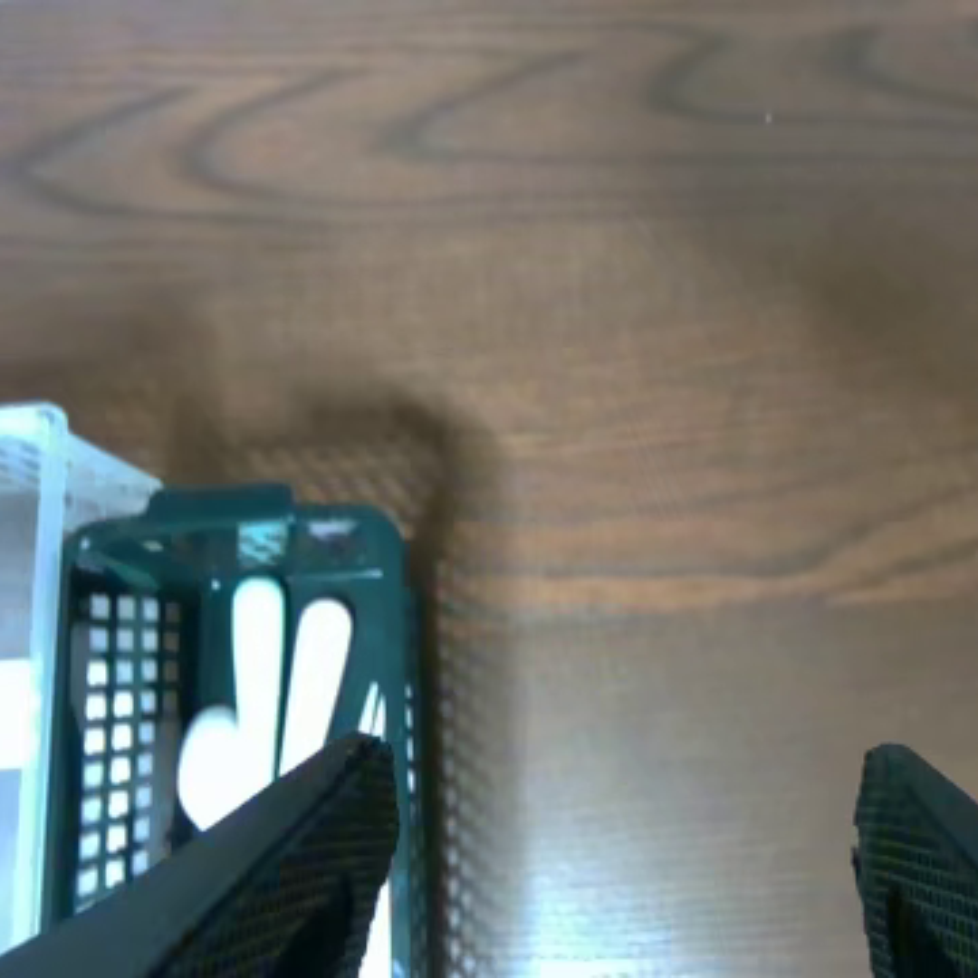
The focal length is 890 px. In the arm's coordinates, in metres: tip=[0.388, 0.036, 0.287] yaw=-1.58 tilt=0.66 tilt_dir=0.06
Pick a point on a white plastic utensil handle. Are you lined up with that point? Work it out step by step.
White plastic utensil handle: at (321, 628)
Spot straight below the gripper: (654, 719)
Error right in the picture ~ -0.144 m
Error up in the picture ~ 0.037 m
Picture right, in the arm's axes = (cos(yaw), sin(yaw)) = (cos(-1.58), sin(-1.58)) = (-0.009, -1.000)
Picture up, in the arm's axes = (-sin(yaw), cos(yaw)) = (1.000, -0.009)
Move = error right * picture right + error up * picture up = -0.144 * (-0.009, -1.000) + 0.037 * (1.000, -0.009) = (0.038, 0.144) m
Target = tip + move = (0.388, 0.036) + (0.038, 0.144) = (0.426, 0.180) m
Distance to move = sqrt(0.038**2 + 0.144**2) = 0.149 m
Lined up (within 0.02 m)? 0.149 >= 0.02, so no
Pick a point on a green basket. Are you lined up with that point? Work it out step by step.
Green basket: at (153, 569)
Spot straight below the gripper: (654, 719)
Error right in the picture ~ -0.200 m
Error up in the picture ~ 0.057 m
Picture right, in the arm's axes = (cos(yaw), sin(yaw)) = (cos(-1.58), sin(-1.58)) = (-0.009, -1.000)
Picture up, in the arm's axes = (-sin(yaw), cos(yaw)) = (1.000, -0.009)
Move = error right * picture right + error up * picture up = -0.200 * (-0.009, -1.000) + 0.057 * (1.000, -0.009) = (0.059, 0.199) m
Target = tip + move = (0.388, 0.036) + (0.059, 0.199) = (0.447, 0.235) m
Distance to move = sqrt(0.059**2 + 0.199**2) = 0.208 m
Lined up (within 0.02 m)? 0.208 >= 0.02, so no
